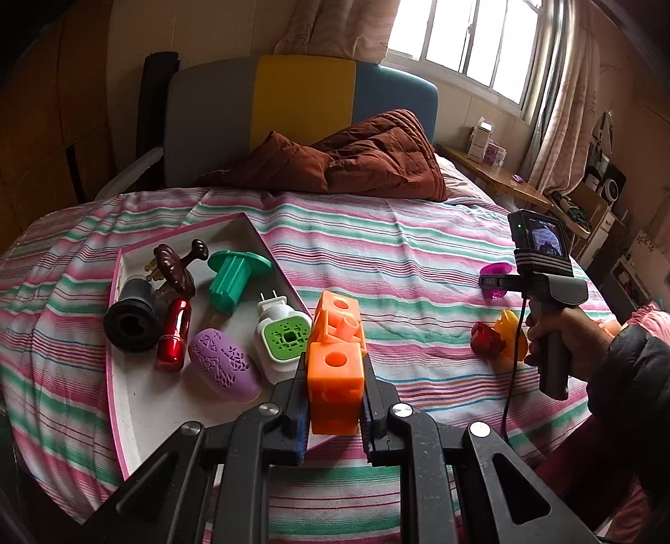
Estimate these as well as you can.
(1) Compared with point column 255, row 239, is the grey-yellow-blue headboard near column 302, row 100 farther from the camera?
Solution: yes
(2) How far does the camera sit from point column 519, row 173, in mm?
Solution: Close to 1302mm.
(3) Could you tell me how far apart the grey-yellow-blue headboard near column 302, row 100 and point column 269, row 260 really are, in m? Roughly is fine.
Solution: It comes to 0.84m.
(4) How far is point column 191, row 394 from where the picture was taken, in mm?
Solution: About 181mm.
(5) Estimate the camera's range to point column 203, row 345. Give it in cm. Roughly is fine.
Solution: 19cm or so.
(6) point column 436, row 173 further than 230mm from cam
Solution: yes
